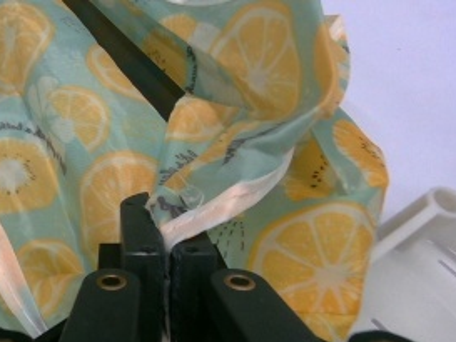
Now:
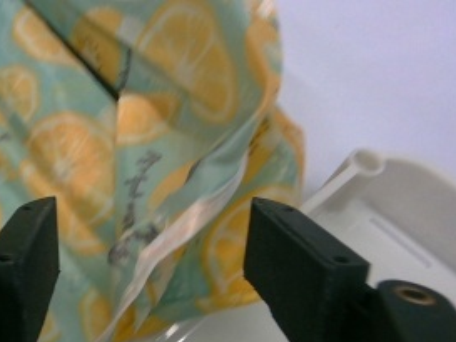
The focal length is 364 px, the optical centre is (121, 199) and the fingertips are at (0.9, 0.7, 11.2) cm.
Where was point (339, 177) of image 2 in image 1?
[418, 217]
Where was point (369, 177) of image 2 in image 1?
[450, 219]
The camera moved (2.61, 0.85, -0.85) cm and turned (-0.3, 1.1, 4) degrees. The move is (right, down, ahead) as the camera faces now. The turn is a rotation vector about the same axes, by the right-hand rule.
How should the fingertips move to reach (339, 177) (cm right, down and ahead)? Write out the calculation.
Match in image 1: (418, 217)
Lens distortion: small
Without the rotation = (418, 217) rotated by (0.3, -1.1, -4) degrees = (407, 195)
Parallax in x = 407 - 339 = 68 px
Pixels from centre = 407 - 121 = 286 px
Depth = (focal length * move right - pixels from centre * move ahead) / parallax = (364 * 2.61 - 286 * (-0.85)) / 68 = (950.04 - (-243.1)) / 68 = 1193.14 / 68 = 17.5 cm
Right of the camera = (x - centre x) * depth / focal length = (339 - 121) * 17.5 / 364 = 10.5 cm
Down from the camera = (y - centre y) * depth / focal length = (177 - 199) * 17.5 / 364 = -1.1 cm
From the fingertips = (right, down, depth) - fingertips = (10.5, -1.1, 17.5) - (0.9, 0.7, 11.2) = (9.6, -1.8, 6.3) cm
Would closing now pinch that exact spot? no
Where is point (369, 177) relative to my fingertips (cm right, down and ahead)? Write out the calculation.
Match in image 1: (450, 219)
Lens distortion: small
Without the rotation = (450, 219) rotated by (0.3, -1.1, -4) degrees = (438, 194)
Parallax in x = 438 - 369 = 69 px
Pixels from centre = 438 - 121 = 317 px
Depth = (focal length * move right - pixels from centre * move ahead) / parallax = (364 * 2.61 - 317 * (-0.85)) / 69 = (950.04 - (-269.45)) / 69 = 1219.49 / 69 = 17.7 cm
Right of the camera = (x - centre x) * depth / focal length = (369 - 121) * 17.7 / 364 = 12.1 cm
Down from the camera = (y - centre y) * depth / focal length = (177 - 199) * 17.7 / 364 = -1.1 cm
From the fingertips = (right, down, depth) - fingertips = (12.1, -1.1, 17.7) - (0.9, 0.7, 11.2) = (11.2, -1.8, 6.5) cm
Would closing now pinch that exact spot? no
